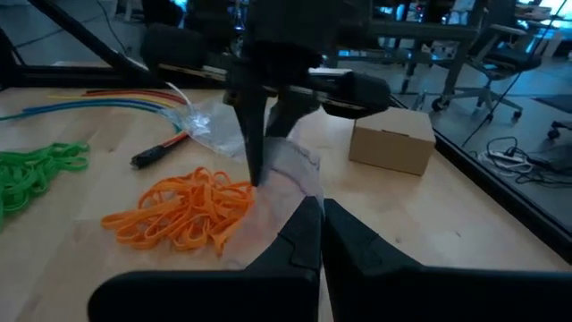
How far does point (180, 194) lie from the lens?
11.75 inches

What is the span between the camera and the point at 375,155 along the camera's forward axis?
39.3 cm

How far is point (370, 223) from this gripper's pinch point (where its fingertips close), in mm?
217

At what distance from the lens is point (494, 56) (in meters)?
2.477

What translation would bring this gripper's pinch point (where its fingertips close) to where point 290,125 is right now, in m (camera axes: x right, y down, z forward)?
(-0.008, -0.047, 0.120)

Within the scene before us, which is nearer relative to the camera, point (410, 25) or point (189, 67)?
point (189, 67)

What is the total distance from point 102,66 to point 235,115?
1.108 feet

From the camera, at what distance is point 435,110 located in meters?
2.675

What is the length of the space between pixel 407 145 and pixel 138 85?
0.505m

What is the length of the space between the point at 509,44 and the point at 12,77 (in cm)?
321.1

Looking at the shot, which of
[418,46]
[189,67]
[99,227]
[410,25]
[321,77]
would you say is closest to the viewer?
[189,67]

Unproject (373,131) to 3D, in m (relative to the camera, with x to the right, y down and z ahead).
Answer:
(0.111, -0.040, 0.378)

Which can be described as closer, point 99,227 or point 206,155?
point 99,227

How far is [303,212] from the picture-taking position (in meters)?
0.090

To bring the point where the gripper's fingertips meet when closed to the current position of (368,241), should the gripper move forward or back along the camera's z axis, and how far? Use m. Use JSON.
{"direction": "back", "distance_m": 0.040}

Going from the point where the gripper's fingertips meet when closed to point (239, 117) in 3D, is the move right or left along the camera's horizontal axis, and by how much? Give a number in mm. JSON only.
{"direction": "left", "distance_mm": 51}

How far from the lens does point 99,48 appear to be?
52.9 centimetres

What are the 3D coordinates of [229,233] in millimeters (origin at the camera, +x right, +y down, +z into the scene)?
(-53, 65, 261)

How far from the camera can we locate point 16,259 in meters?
0.235

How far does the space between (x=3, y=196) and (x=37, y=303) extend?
12.7 cm

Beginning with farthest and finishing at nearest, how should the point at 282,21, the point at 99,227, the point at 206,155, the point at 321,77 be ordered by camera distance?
the point at 206,155 → the point at 99,227 → the point at 321,77 → the point at 282,21

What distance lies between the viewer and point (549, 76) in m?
3.526

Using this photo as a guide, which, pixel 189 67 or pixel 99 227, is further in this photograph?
pixel 99 227

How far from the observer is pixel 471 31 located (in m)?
2.318

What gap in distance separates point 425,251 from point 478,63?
2.918 m

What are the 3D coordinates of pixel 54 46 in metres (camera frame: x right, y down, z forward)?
(-2.320, -1.138, 2.837)

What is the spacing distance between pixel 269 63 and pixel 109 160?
26.9 cm
